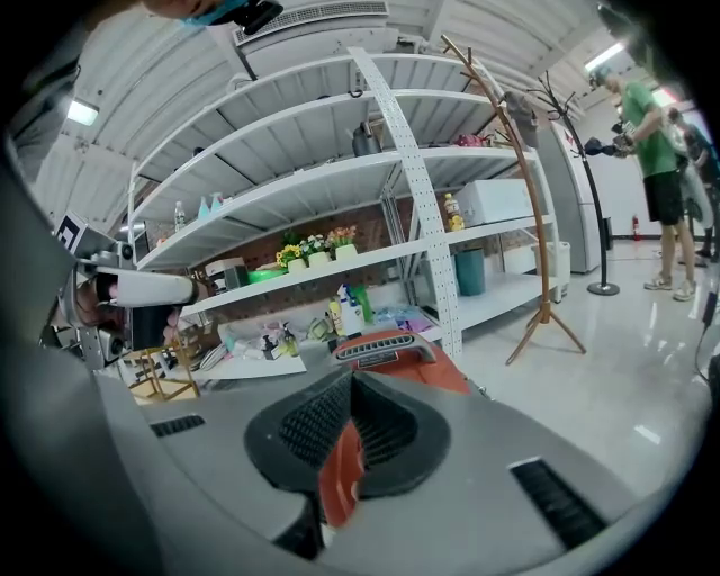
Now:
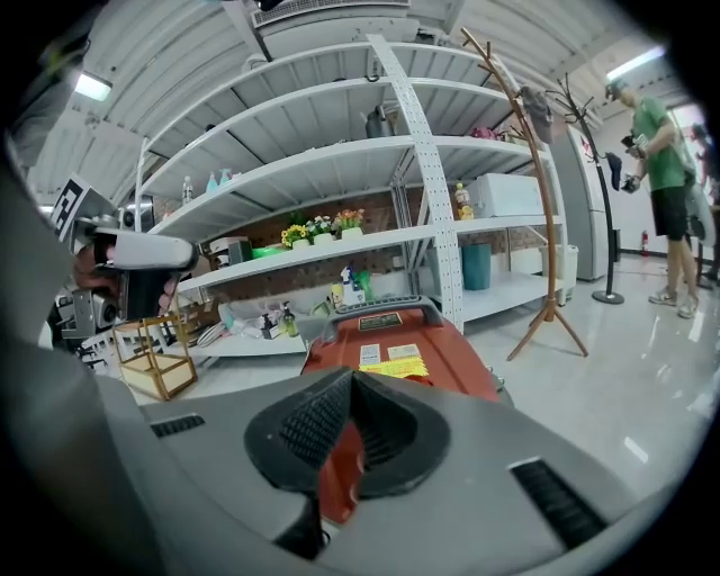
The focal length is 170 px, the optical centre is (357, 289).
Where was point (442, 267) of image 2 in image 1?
[436, 279]
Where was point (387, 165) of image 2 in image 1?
[376, 180]
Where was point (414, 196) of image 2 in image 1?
[404, 205]
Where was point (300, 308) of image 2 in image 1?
[300, 326]
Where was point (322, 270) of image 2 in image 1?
[318, 286]
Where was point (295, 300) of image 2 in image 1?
[293, 318]
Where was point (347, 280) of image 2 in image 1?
[344, 298]
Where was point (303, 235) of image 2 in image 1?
[297, 255]
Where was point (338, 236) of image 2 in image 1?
[332, 255]
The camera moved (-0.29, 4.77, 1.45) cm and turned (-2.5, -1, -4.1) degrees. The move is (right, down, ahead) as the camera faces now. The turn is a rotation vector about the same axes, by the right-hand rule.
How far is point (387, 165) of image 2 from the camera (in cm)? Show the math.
Match in image 1: (376, 180)
Lens distortion: too large to triangulate
Estimated depth ~ 84.3 cm
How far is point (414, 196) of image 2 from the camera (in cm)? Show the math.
Match in image 1: (404, 205)
Lens distortion: too large to triangulate
Estimated depth ~ 123.8 cm
